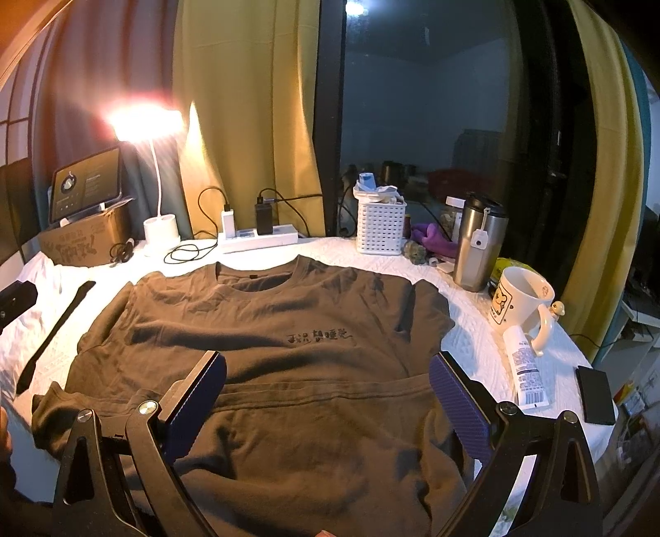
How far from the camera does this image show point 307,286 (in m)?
0.418

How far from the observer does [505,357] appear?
276 mm

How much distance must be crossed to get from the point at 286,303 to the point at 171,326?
174 millimetres

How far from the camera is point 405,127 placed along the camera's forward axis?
1.936 ft

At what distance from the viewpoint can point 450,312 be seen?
0.363 metres

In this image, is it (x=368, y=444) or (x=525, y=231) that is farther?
(x=525, y=231)

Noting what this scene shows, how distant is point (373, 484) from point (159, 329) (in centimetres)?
32.0

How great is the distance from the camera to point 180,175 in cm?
50.5

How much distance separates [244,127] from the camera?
460mm

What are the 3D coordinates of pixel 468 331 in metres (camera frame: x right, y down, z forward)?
(0.205, 0.070, 0.326)

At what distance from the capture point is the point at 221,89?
38.3 cm

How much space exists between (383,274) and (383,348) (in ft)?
0.590

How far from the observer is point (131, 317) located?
301 millimetres

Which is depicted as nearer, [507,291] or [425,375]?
[425,375]

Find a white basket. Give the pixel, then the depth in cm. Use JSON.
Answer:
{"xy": [381, 227], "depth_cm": 50.8}

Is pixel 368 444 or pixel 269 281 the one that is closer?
pixel 368 444

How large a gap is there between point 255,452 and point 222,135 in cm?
56.8

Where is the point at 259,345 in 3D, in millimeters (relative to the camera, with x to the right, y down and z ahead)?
(-87, 78, 305)
